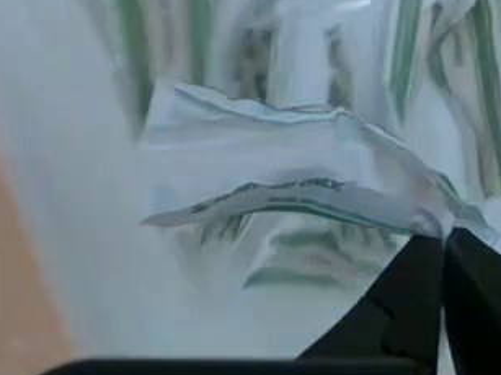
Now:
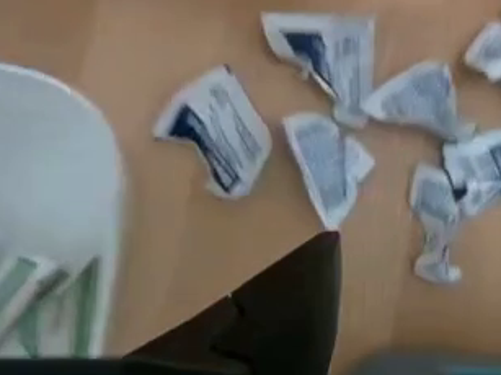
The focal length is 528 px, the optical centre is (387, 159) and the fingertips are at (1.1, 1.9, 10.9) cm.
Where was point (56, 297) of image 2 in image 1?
[451, 28]
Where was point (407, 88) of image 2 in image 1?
out of view
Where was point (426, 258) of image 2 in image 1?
out of view
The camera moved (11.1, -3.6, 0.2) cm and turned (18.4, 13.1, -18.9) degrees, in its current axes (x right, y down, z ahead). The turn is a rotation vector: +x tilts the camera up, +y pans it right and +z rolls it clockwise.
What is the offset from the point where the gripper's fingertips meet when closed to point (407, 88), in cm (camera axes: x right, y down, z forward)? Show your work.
In image 1: out of view, so can't triangulate
Depth by eye ~ 22.5 cm
Right of the camera = (x - centre x) * depth / focal length = (407 - 387) * 22.5 / 528 = 0.9 cm
Down from the camera = (y - centre y) * depth / focal length = (88 - 159) * 22.5 / 528 = -3.0 cm
Offset = (right, down, depth) - fingertips = (0.9, -3.0, 22.5) - (1.1, 1.9, 10.9) = (-0.2, -4.9, 11.6) cm
Is that point where the fingertips would close? no
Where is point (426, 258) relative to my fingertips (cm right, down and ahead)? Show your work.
In image 1: out of view, so can't triangulate
Depth by eye ~ 23.1 cm
Right of the camera = (x - centre x) * depth / focal length = (426 - 387) * 23.1 / 528 = 1.7 cm
Down from the camera = (y - centre y) * depth / focal length = (258 - 159) * 23.1 / 528 = 4.3 cm
Offset = (right, down, depth) - fingertips = (1.7, 4.3, 23.1) - (1.1, 1.9, 10.9) = (0.6, 2.4, 12.2) cm
Is that point where the fingertips would close? no
